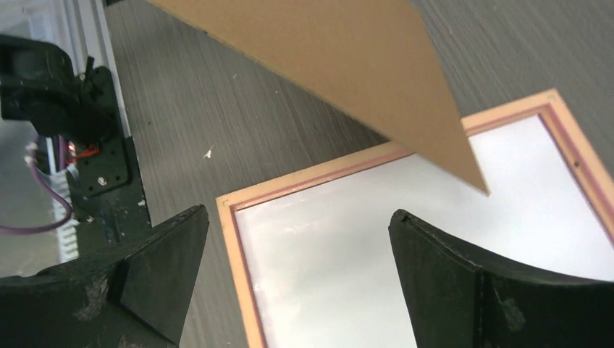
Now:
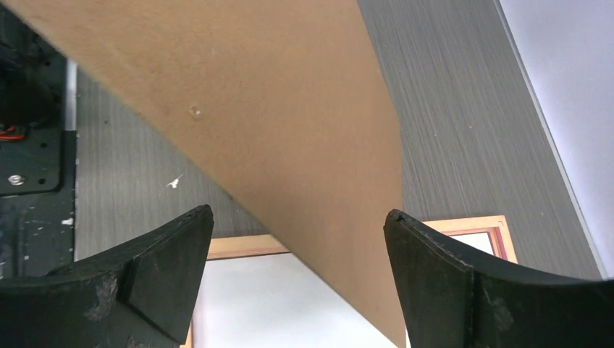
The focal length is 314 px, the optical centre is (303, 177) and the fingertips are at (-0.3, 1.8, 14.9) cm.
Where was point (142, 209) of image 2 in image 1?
[189, 180]
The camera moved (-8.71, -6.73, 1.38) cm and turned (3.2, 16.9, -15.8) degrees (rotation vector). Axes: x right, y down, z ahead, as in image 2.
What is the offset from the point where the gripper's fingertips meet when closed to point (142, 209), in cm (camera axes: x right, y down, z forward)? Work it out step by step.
In image 1: (189, 180)
Lens distortion: small
Without the rotation = (189, 180) rotated by (-3.2, -16.9, 15.8) degrees = (71, 149)
Disparity in x = 71 - 142 = -71 px
Pixels from centre = 71 - 303 = -232 px
Depth = (focal length · move right - pixels from centre · move ahead) / disparity = (314 · (-8.71) - (-232) · 1.38) / (-71) = (-2734.94 - (-320.16)) / (-71) = -2414.78 / (-71) = 34.0 cm
Right of the camera = (x - centre x) · depth / focal length = (142 - 303) · 34.0 / 314 = -17.4 cm
Down from the camera = (y - centre y) · depth / focal length = (209 - 177) · 34.0 / 314 = 3.5 cm
From the fingertips = (right, down, depth) - fingertips = (-17.4, 3.5, 34.0) - (-0.3, 1.8, 14.9) = (-17.1, 1.7, 19.1) cm
Between the fingers? no
